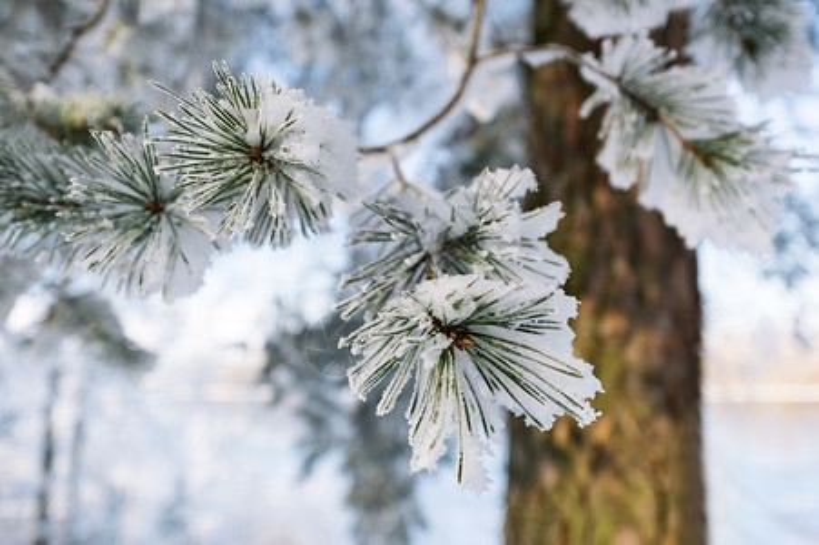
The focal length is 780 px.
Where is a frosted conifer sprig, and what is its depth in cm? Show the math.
Position in the image: (473, 366)
Edges: (351, 367), (587, 364)
Apparent size = √((587 − 351)² + (367 − 364)²) = 236 px
Physical size ≈ 9.0 cm
Distance = focal length × physical size / apparent size = 780 × 9.0 / 236 = 29.7 cm
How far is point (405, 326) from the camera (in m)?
0.30
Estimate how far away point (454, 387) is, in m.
0.30
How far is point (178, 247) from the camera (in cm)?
36.0
